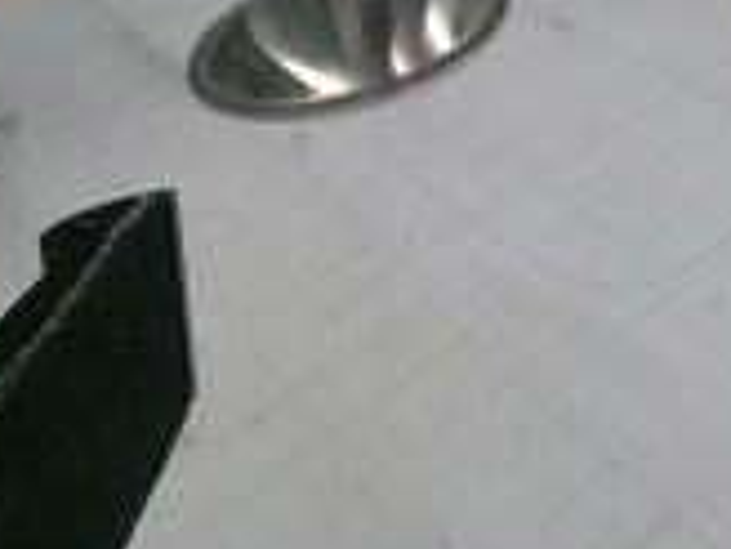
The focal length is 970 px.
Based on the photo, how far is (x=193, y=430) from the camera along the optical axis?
0.270 m

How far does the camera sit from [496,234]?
30.0 centimetres

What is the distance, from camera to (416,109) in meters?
0.370

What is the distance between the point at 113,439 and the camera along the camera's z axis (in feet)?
0.280

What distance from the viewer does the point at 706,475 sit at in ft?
0.712

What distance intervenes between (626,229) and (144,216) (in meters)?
0.217

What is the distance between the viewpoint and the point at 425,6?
0.420 m

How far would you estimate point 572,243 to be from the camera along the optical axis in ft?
0.943

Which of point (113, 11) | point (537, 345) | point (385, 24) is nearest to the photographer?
point (537, 345)

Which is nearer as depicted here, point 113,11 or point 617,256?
point 617,256

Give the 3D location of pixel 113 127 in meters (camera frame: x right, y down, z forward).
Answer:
(-0.106, -0.063, 0.419)

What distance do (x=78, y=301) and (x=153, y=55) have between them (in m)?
0.407

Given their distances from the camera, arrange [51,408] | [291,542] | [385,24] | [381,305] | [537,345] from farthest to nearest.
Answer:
[385,24] → [381,305] → [537,345] → [291,542] → [51,408]

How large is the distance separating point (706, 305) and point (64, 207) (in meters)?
0.243

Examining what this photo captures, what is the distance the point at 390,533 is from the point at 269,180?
6.46 inches

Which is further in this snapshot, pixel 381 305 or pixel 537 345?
pixel 381 305

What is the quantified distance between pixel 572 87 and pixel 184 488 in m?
0.199

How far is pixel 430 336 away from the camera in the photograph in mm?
274

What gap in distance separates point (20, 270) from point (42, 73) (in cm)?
16.4

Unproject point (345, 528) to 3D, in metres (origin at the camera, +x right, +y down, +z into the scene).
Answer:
(-0.004, 0.059, 0.234)

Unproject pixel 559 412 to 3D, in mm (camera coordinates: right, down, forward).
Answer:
(49, 34, 241)

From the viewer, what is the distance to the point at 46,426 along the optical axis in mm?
76

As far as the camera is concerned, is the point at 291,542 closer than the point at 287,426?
Yes
